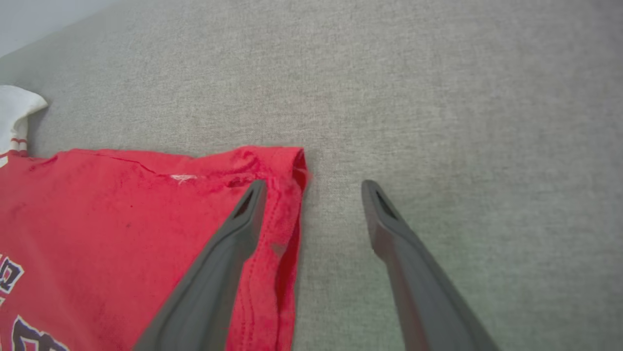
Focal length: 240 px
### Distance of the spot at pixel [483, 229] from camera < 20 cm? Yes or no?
Yes

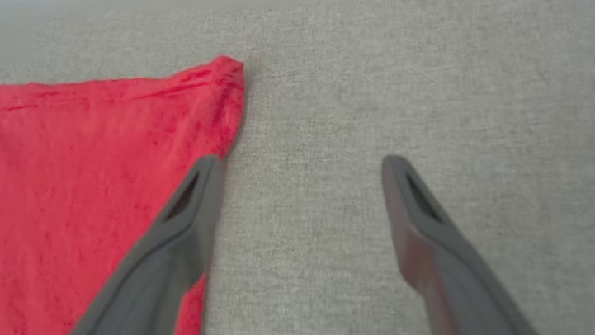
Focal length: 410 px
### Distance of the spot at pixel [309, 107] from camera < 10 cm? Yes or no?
No

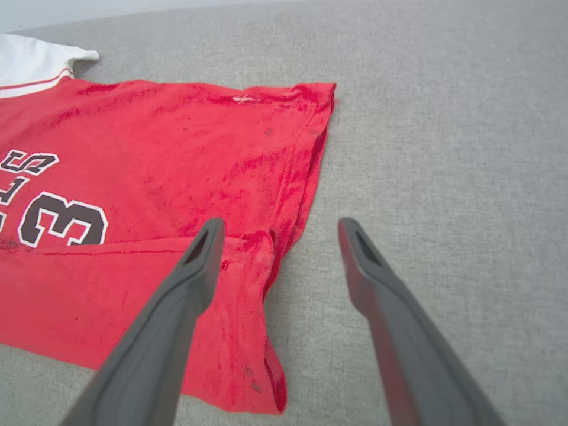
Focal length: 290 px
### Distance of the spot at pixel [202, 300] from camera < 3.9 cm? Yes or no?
No

